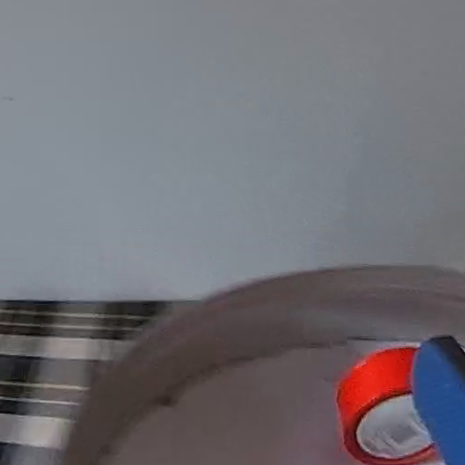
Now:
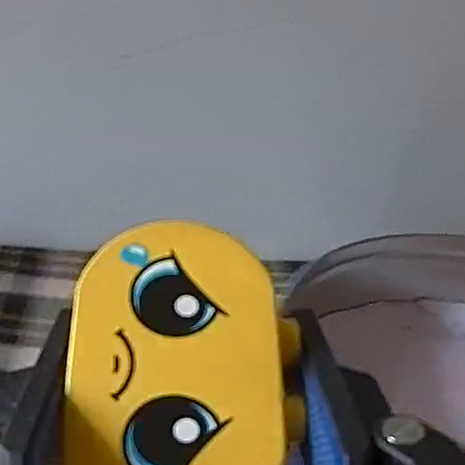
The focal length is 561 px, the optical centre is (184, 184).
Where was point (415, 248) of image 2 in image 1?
[327, 285]
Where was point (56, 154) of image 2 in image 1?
out of view
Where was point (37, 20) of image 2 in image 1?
out of view
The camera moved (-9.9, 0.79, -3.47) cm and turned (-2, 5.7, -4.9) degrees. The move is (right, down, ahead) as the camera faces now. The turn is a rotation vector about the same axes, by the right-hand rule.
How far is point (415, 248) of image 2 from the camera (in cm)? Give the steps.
Match in image 1: (327, 285)
Lens distortion: too large to triangulate
Depth ≈ 31.6 cm
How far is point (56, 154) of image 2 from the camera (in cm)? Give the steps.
Match in image 1: out of view, so can't triangulate
Depth ≈ 36.6 cm
